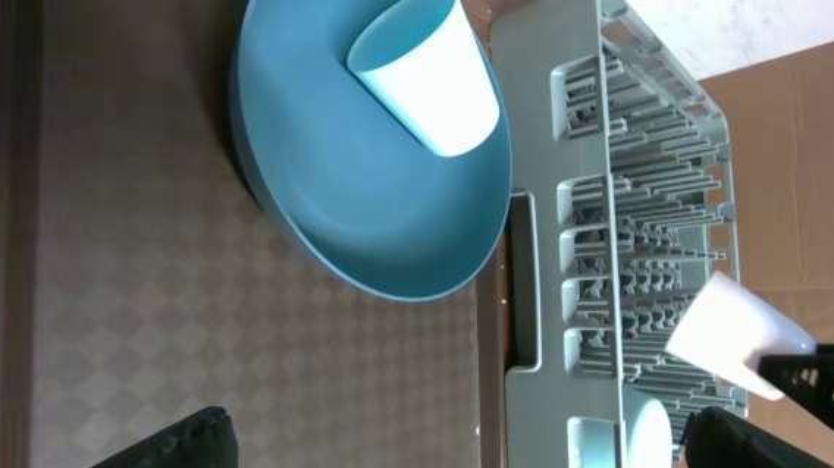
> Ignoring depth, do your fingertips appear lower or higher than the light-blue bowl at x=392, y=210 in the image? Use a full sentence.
The fingertips are lower in the image.
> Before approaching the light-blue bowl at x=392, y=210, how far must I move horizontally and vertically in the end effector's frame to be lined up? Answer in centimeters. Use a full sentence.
The in-plane displacement from the gripper axis to the light-blue bowl at x=392, y=210 amounts to 4.5 centimeters left and 3.6 centimeters down.
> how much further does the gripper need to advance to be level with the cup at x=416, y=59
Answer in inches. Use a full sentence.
Along the gripper's pointing direction, the cup at x=416, y=59 lies ahead of the fingertips by 8.8 inches.
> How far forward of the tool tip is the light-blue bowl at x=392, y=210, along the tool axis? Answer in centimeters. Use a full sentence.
Moving straight along its axis, the tool tip reaches the level of the light-blue bowl at x=392, y=210 after 23.3 centimeters.
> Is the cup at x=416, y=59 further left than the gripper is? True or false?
True
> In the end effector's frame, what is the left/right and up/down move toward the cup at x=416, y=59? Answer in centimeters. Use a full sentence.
The in-plane displacement from the gripper axis to the cup at x=416, y=59 amounts to 2.5 centimeters left and 5.8 centimeters up.
